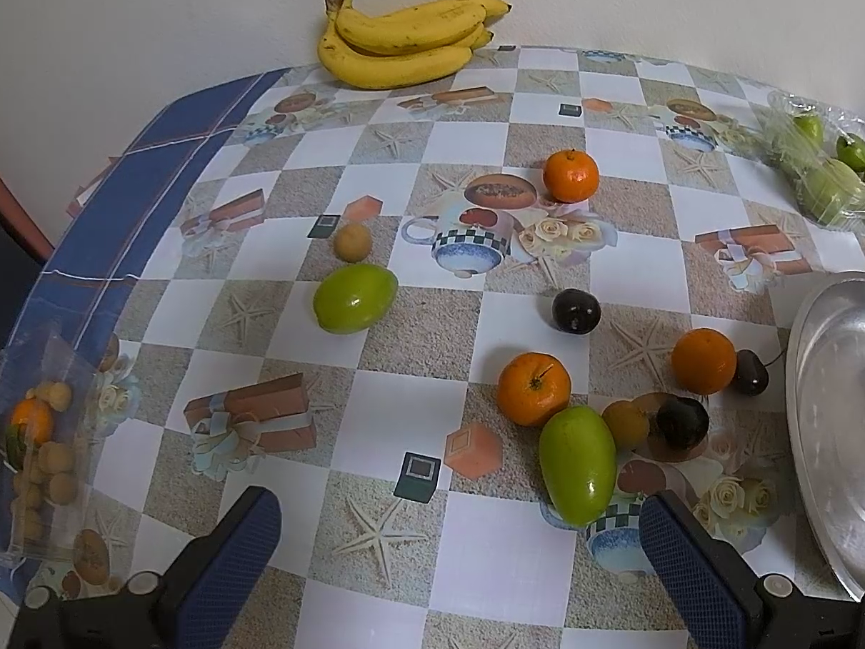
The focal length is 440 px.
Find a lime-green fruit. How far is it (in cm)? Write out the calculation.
Pixel: (355, 296)
Edge pixels: (314, 311), (397, 283)
Size in the image = √((397 - 314)² + (311 - 283)²) = 88 px
True size ≈ 5.2 cm
Depth = focal length × true size / size in the image = 440 × 5.2 / 88 = 26.0 cm
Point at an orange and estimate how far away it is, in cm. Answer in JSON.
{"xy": [704, 360], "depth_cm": 20.3}
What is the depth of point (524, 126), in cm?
34.3
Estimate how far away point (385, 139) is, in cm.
35.4
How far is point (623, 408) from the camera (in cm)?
20.7
